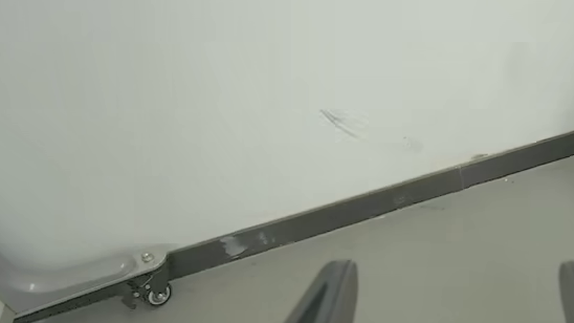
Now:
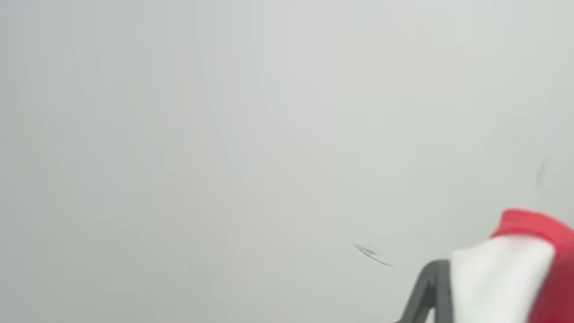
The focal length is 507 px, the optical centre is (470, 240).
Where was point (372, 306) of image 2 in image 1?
[333, 178]
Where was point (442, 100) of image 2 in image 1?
out of view
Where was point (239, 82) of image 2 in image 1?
out of view
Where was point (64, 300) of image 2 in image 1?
[10, 131]
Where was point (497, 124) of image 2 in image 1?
out of view
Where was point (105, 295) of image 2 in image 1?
[54, 130]
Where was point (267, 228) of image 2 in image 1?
[230, 78]
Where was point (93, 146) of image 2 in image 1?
out of view
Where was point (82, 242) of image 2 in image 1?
[30, 69]
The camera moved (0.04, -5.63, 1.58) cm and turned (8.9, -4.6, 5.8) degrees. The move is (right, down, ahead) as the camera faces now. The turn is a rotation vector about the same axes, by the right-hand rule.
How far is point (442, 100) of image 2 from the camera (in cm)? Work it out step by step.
In image 1: out of view, so can't triangulate
Estimated depth ≈ 63.4 cm
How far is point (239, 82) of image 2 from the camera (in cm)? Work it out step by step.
In image 1: out of view, so can't triangulate
Estimated depth ≈ 55.6 cm
